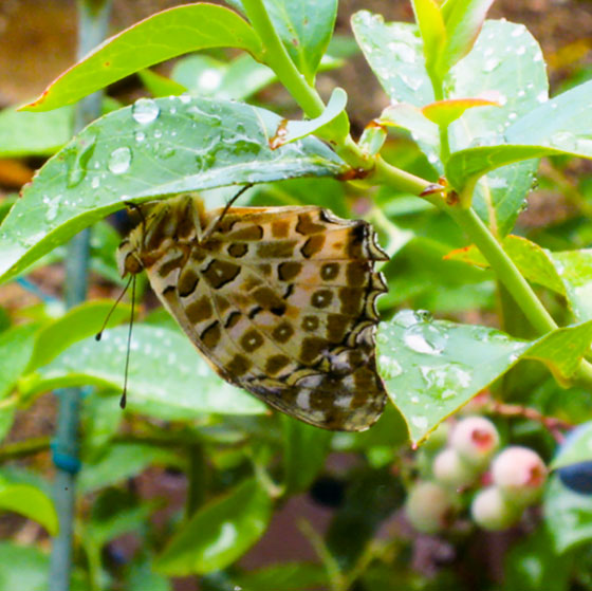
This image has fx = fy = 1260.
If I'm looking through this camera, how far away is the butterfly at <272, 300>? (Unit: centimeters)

17.1 cm

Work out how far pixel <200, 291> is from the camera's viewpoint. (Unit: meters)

0.175 m

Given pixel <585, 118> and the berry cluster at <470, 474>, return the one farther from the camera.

the berry cluster at <470, 474>

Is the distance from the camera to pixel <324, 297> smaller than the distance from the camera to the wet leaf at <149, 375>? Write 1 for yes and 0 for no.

1

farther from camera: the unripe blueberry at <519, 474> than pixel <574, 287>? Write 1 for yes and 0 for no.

1

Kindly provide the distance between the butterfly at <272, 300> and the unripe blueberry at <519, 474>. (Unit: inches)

2.4 in

